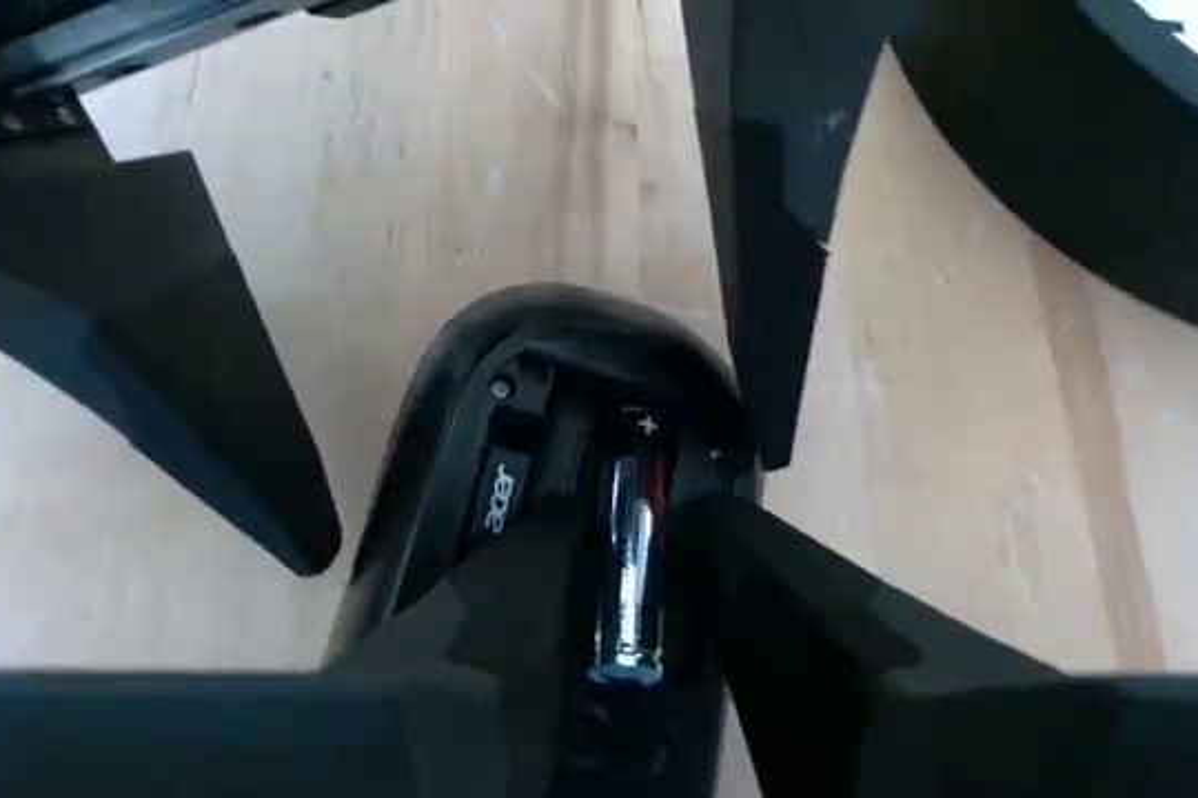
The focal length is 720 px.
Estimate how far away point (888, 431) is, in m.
0.140
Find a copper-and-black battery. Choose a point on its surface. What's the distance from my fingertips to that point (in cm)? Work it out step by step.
Where the fingertips would meet: pixel (648, 523), depth ≈ 10.9 cm
Copper-and-black battery: pixel (637, 457), depth ≈ 9.5 cm
Ahead = object depth - fingertip depth = 9.5 - 10.9 = -1.4 cm
Right of the fingertips ≈ -0.3 cm
Down from the fingertips ≈ -1.1 cm
Straight-line distance = √(ahead² + right² + down²) = √((-1.4)² + (-0.3)² + (-1.1)²) = 1.8 cm
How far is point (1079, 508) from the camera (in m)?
0.138
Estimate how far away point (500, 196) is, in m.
0.149
